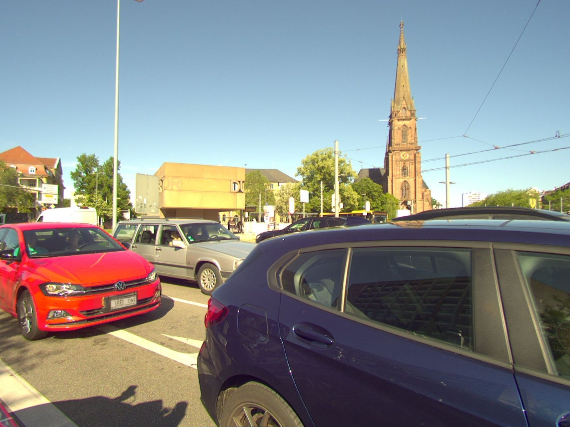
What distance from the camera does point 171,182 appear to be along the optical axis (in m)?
37.0

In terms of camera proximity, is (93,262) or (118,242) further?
(118,242)

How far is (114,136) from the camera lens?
620 inches

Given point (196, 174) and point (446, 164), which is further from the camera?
point (196, 174)

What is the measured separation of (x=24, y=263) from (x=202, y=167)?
115ft

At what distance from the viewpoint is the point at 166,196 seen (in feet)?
120

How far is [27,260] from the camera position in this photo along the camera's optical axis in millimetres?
4352

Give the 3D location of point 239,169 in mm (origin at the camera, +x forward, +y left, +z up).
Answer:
(40465, 5209, 4916)

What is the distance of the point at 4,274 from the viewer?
4565 millimetres

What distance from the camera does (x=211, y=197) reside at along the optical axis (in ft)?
128

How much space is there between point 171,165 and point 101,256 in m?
34.0

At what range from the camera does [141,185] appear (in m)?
14.3

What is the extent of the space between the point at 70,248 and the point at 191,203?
32723 millimetres

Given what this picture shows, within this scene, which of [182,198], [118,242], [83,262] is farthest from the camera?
[182,198]

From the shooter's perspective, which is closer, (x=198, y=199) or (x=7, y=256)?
(x=7, y=256)

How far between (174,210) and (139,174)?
2711 centimetres

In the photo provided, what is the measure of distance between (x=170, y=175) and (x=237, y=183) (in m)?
7.58

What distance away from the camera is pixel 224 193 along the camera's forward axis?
3959cm

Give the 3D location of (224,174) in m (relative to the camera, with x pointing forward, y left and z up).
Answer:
(39.59, 6.80, 4.23)

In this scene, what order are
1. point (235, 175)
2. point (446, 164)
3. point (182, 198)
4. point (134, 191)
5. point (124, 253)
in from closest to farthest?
1. point (124, 253)
2. point (134, 191)
3. point (446, 164)
4. point (182, 198)
5. point (235, 175)

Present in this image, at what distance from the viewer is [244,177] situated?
134 feet

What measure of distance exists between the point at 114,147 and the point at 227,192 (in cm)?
2406

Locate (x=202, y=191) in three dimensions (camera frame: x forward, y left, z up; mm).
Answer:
(38468, 9069, 2359)
